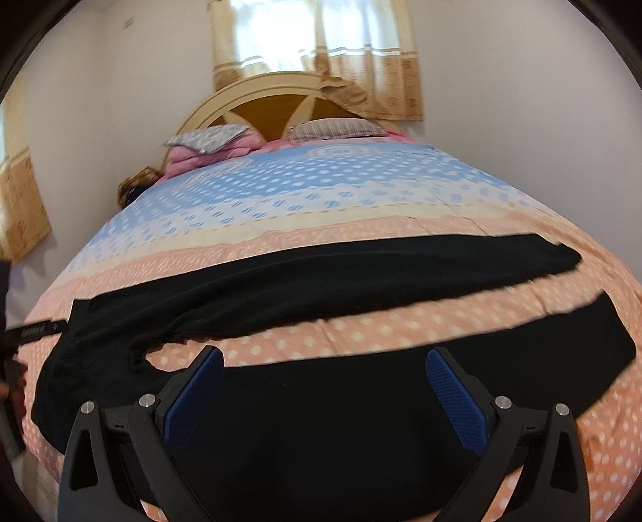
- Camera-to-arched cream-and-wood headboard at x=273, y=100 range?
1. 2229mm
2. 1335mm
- 2.
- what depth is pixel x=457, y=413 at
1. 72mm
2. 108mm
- 1.
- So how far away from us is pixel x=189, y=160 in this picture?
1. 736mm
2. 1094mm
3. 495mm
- 2.
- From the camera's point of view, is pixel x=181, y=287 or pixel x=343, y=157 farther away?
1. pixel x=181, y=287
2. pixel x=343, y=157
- 2.
